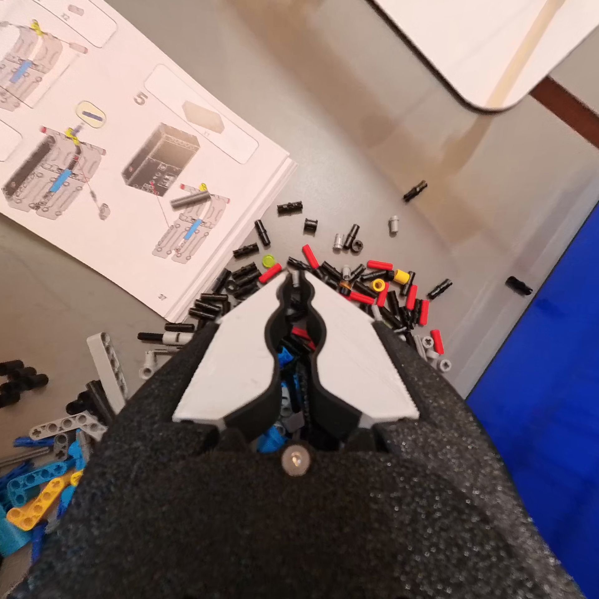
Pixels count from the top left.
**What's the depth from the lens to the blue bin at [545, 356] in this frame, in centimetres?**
13.3

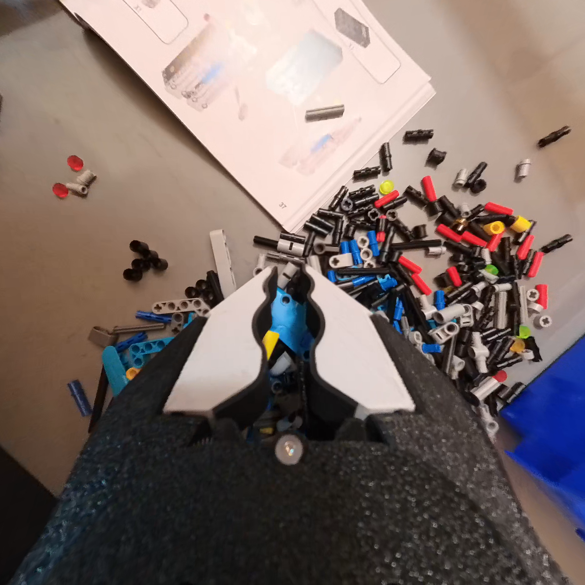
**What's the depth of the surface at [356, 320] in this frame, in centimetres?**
9.2

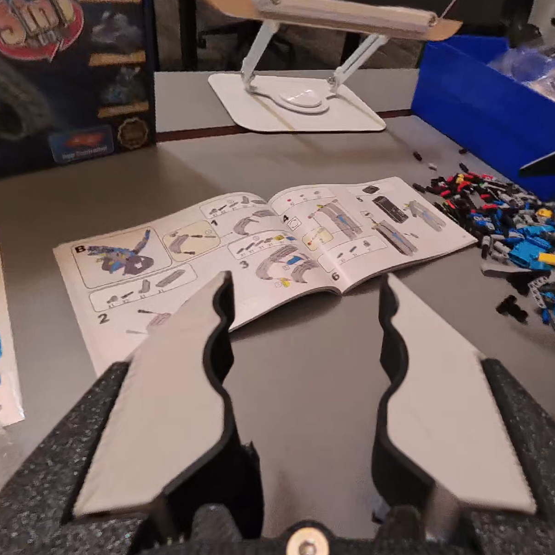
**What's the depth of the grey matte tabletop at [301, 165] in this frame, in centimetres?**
44.1

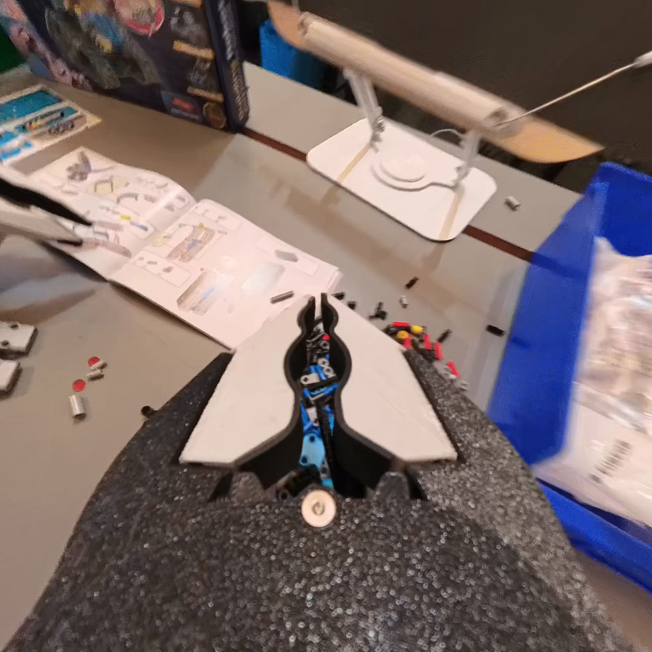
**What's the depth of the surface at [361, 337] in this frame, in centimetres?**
10.2

